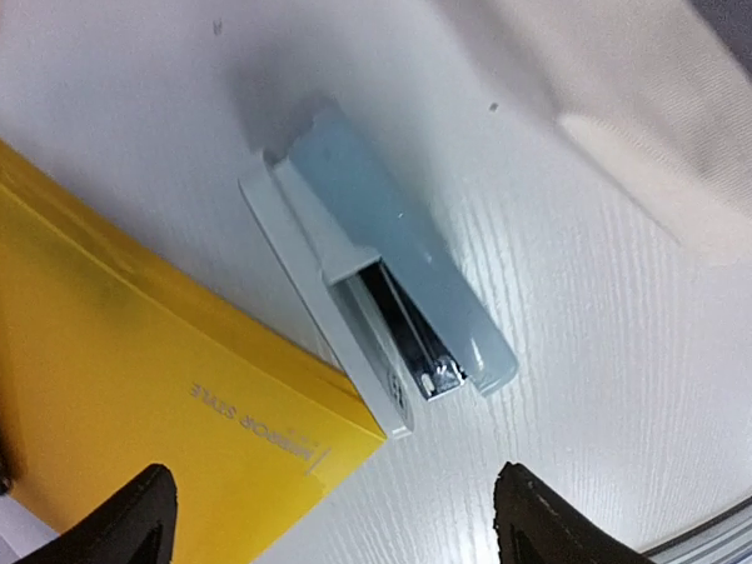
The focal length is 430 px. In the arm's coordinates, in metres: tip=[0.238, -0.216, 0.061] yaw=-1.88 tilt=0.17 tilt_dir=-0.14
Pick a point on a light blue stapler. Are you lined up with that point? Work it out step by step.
Light blue stapler: pixel (376, 274)
Spot straight below the gripper: (347, 365)
Error right in the picture ≈ 0.009 m
Error up in the picture ≈ 0.042 m
Picture right, in the arm's axes = (cos(yaw), sin(yaw)) = (cos(-1.88), sin(-1.88)) = (-0.304, -0.953)
Picture up, in the arm's axes = (-sin(yaw), cos(yaw)) = (0.953, -0.304)
Move = error right * picture right + error up * picture up = 0.009 * (-0.304, -0.953) + 0.042 * (0.953, -0.304) = (0.037, -0.021) m
Target = tip + move = (0.238, -0.216) + (0.037, -0.021) = (0.275, -0.237) m
Distance to move = sqrt(0.037^2 + (-0.021)^2) = 0.043 m
Lined up (within 0.02 m)? 0.043 >= 0.02, so no
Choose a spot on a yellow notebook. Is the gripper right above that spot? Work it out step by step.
Yellow notebook: pixel (114, 394)
Spot straight below the gripper: (347, 365)
Error right in the picture ≈ -0.103 m
Error up in the picture ≈ -0.020 m
Picture right, in the arm's axes = (cos(yaw), sin(yaw)) = (cos(-1.88), sin(-1.88)) = (-0.304, -0.953)
Picture up, in the arm's axes = (-sin(yaw), cos(yaw)) = (0.953, -0.304)
Move = error right * picture right + error up * picture up = -0.103 * (-0.304, -0.953) + (-0.020) * (0.953, -0.304) = (0.012, 0.104) m
Target = tip + move = (0.238, -0.216) + (0.012, 0.104) = (0.250, -0.112) m
Distance to move = sqrt(0.012^2 + 0.104^2) = 0.105 m
Lined up (within 0.02 m)? 0.105 >= 0.02, so no
